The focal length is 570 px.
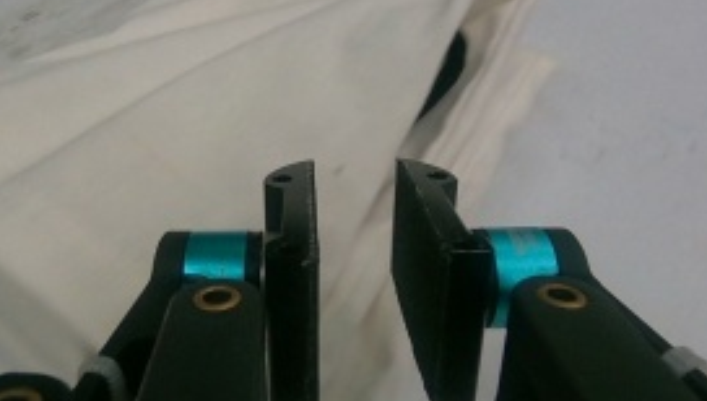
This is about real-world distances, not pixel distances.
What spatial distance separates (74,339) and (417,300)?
0.334 feet

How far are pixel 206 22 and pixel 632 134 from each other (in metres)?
0.168

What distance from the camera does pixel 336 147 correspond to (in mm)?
192

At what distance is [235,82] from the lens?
8.11 inches

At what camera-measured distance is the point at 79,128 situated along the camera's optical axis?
0.634ft

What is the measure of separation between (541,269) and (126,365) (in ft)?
0.189

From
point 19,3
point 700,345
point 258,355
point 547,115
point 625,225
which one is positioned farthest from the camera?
point 19,3

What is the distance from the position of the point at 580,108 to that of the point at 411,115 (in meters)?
0.061

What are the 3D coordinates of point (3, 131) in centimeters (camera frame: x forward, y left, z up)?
(19.3, 12.6, 2.5)

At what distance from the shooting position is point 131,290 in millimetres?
156

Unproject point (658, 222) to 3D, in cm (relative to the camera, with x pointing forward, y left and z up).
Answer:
(17.7, -9.0, -0.7)

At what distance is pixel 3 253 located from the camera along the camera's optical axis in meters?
0.162

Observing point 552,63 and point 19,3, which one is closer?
point 552,63

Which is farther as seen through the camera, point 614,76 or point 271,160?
point 614,76

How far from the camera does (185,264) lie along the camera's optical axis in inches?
3.23

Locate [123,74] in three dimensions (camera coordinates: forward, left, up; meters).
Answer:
(0.213, 0.090, 0.049)

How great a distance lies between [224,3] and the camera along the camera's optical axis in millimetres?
245

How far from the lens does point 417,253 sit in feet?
0.307

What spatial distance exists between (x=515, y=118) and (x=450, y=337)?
0.449 ft

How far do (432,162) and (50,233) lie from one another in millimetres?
123

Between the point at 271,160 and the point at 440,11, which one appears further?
the point at 440,11

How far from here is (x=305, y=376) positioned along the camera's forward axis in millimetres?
85

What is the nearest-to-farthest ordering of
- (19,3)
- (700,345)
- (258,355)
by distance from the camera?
(258,355) → (700,345) → (19,3)
